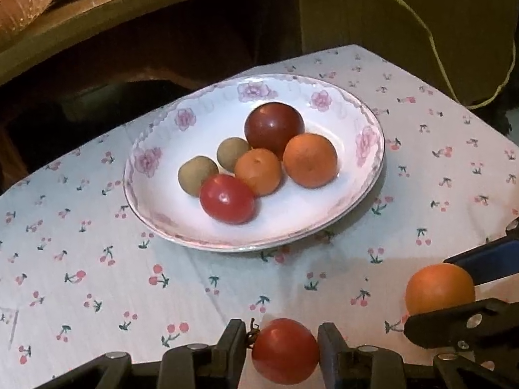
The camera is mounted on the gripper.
Suppose the small brownish-green round fruit @ (x=199, y=168) and the red tomato @ (x=285, y=353) were shifted, keeping their distances from the camera, so it looked straight through both. Which would be in front, the small brownish-green round fruit @ (x=199, y=168) or the red tomato @ (x=285, y=353)?
Answer: the red tomato
When shrinking the frame from the left edge only, which survives the crop longest, the small brownish-green round fruit @ (x=199, y=168) or the orange @ (x=310, y=154)?
Answer: the orange
With a depth crop keeping only points farther than some threshold, which of the orange @ (x=310, y=154) or the red tomato @ (x=285, y=353) could be kept while the other is removed?
Answer: the orange
Starting at the small brownish-green round fruit @ (x=199, y=168) in the picture, which horizontal direction leads away from the orange @ (x=310, y=154), left or right?
Answer: left
